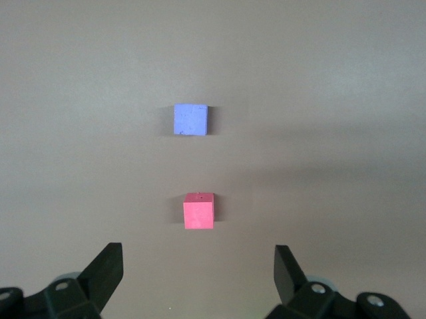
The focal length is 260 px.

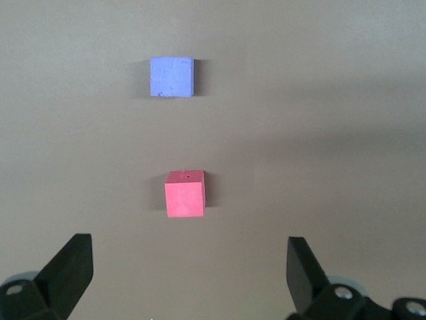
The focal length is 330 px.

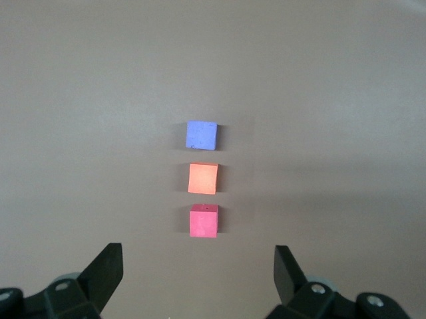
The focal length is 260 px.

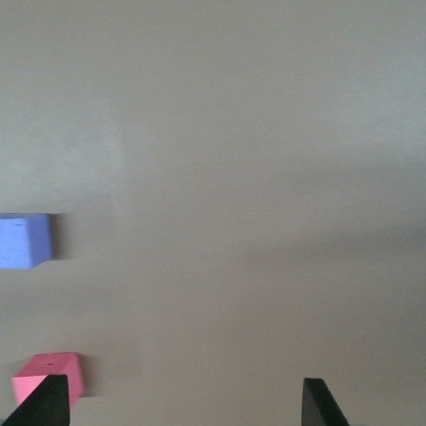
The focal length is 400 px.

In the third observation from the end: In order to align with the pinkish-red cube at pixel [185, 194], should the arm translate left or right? Left.
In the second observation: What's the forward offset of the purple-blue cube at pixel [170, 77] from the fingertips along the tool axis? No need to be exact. Around 0.34 m.
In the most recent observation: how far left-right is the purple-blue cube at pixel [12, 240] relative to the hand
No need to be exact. 0.22 m to the left.
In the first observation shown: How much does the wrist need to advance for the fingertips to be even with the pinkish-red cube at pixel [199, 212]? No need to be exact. Around 0.36 m.
